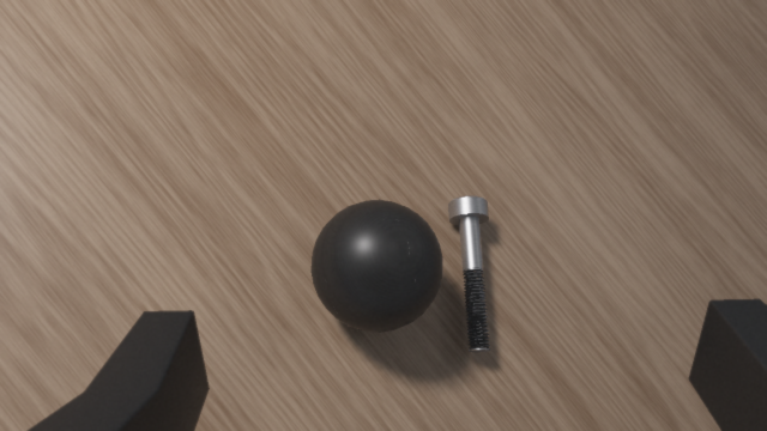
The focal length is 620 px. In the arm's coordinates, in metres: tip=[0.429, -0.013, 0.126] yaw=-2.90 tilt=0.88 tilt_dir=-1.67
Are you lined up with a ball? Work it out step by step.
Ball: pixel (376, 266)
Where the gripper would land if lowered straight down: (295, 390)
Error right in the image ≈ 0.013 m
Error up in the image ≈ 0.033 m
Image right, in the arm's axes = (cos(yaw), sin(yaw)) = (cos(-2.90), sin(-2.90)) = (-0.971, -0.239)
Image up, in the arm's axes = (-sin(yaw), cos(yaw)) = (0.239, -0.971)
Move = error right × image right + error up × image up = 0.013 × (-0.971, -0.239) + 0.033 × (0.239, -0.971) = (-0.005, -0.035) m
Goal = tip + move = (0.429, -0.013) + (-0.005, -0.035) = (0.424, -0.048) m
Distance to move = √((-0.005)² + (-0.035)²) = 0.035 m
Lined up (within 0.02 m)? 0.035 ≥ 0.02, so no
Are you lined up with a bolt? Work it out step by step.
Bolt: pixel (472, 265)
Where the gripper would land if lowered straight down: (295, 390)
Error right in the image ≈ 0.062 m
Error up in the image ≈ 0.044 m
Image right, in the arm's axes = (cos(yaw), sin(yaw)) = (cos(-2.90), sin(-2.90)) = (-0.971, -0.239)
Image up, in the arm's axes = (-sin(yaw), cos(yaw)) = (0.239, -0.971)
Move = error right × image right + error up × image up = 0.062 × (-0.971, -0.239) + 0.044 × (0.239, -0.971) = (-0.050, -0.058) m
Goal = tip + move = (0.429, -0.013) + (-0.050, -0.058) = (0.379, -0.071) m
Distance to move = √((-0.050)² + (-0.058)²) = 0.077 m
Lined up (within 0.02 m)? 0.077 ≥ 0.02, so no
